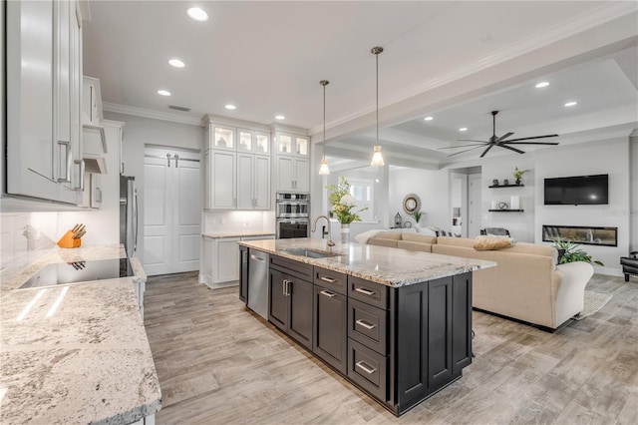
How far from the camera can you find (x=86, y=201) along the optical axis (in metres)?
2.62

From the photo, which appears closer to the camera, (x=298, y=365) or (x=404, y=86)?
(x=298, y=365)

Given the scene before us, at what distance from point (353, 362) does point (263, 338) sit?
123cm

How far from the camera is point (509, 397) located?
210 centimetres

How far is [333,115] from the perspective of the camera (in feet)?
16.6

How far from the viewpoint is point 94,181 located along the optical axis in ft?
9.71

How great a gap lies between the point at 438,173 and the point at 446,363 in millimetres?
8452

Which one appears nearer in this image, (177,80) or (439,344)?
(439,344)

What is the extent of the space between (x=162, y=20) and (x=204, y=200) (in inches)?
125

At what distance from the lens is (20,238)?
1994 millimetres

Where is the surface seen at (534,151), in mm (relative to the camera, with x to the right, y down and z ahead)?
(5004, -1422, 6977)

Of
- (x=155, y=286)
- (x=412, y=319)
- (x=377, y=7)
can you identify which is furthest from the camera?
(x=155, y=286)

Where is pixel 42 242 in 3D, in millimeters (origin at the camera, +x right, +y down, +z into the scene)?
(-2430, 267, 2643)

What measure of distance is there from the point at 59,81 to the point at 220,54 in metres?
2.60

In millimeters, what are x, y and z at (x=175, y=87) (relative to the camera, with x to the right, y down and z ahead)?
(-1867, -1633, 3928)

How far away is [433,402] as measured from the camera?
2.05 m

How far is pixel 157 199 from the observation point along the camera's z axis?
5852 millimetres

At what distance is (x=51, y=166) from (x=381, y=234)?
4.47m

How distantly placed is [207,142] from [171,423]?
428 centimetres

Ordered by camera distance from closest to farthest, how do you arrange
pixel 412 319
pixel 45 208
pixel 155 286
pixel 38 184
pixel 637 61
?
pixel 38 184 → pixel 45 208 → pixel 412 319 → pixel 637 61 → pixel 155 286

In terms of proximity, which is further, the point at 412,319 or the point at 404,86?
the point at 404,86

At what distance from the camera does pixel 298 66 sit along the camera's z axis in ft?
11.0

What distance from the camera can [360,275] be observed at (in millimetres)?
2014
